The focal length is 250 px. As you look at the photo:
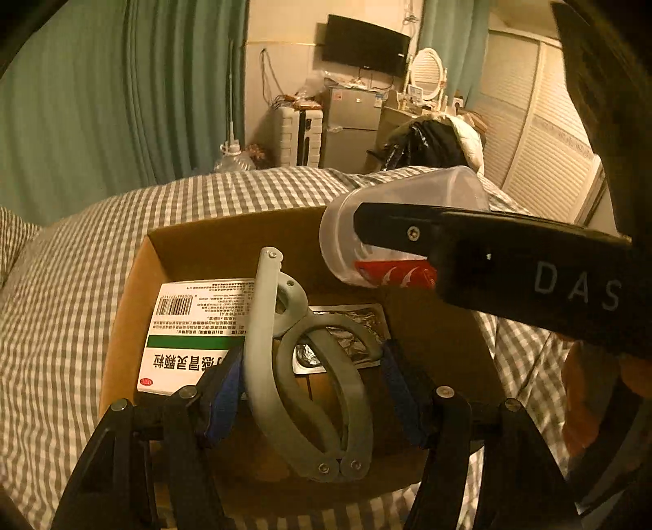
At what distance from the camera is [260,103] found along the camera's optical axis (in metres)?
1.527

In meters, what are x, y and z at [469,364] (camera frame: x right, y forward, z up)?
(0.095, 0.128, -0.053)

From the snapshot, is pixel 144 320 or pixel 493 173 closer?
pixel 144 320

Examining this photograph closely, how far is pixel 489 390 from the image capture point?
0.353ft

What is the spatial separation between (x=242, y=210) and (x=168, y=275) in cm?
18.7

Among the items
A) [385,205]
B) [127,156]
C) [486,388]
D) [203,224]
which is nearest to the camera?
[385,205]

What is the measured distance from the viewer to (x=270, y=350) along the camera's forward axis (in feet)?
0.344

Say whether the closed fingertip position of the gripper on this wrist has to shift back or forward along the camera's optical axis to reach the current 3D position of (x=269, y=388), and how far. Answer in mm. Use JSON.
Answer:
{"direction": "back", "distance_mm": 37}

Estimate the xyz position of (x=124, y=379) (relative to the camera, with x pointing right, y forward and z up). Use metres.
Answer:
(-0.112, 0.106, -0.059)

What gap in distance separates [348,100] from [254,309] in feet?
5.719

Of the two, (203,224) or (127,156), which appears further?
(127,156)

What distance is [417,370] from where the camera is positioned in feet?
0.286

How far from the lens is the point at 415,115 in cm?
152.1

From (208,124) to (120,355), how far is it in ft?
6.701

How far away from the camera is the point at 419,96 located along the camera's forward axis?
5.159 feet

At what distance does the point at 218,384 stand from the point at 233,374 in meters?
0.012

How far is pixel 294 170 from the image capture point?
18.26 inches

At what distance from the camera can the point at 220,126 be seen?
159.7 cm

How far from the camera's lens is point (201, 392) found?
0.074 meters

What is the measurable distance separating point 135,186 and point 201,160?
0.578 m

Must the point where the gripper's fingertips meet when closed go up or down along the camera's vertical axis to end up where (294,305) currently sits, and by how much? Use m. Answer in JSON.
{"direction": "up", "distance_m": 0.020}

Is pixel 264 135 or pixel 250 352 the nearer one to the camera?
pixel 250 352

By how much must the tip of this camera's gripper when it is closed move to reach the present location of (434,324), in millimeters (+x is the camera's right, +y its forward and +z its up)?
(87, 36, 2)

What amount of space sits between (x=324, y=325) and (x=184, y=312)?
8.6cm

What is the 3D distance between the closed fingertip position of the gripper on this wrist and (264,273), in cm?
4.7

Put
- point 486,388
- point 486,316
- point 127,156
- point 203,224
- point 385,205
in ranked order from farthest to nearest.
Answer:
point 127,156 > point 486,316 > point 203,224 > point 486,388 > point 385,205

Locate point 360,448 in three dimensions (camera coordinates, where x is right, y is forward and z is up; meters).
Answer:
(0.018, 0.082, -0.067)
